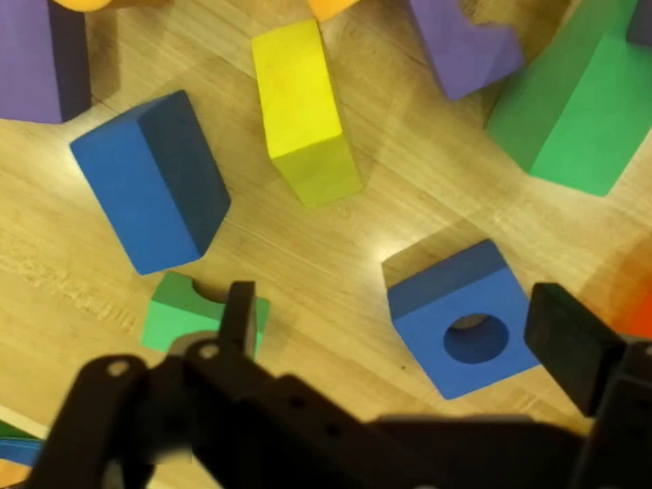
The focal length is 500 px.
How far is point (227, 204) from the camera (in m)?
0.305
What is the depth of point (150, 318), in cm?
31.7
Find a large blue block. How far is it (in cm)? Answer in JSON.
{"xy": [145, 157], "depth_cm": 22.7}
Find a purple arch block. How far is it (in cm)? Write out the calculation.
Position in the image: (473, 51)
Edges: (426, 52), (497, 24)
Span in pixels = √((497 - 426)² + (52 - 24)²) = 76 px
Actual span ≈ 3.3 cm
Distance = focal length × actual span / span in pixels = 500 × 3.3 / 76 = 21.7 cm
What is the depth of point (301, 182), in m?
0.274
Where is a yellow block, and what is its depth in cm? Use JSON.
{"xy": [308, 143], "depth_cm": 24.3}
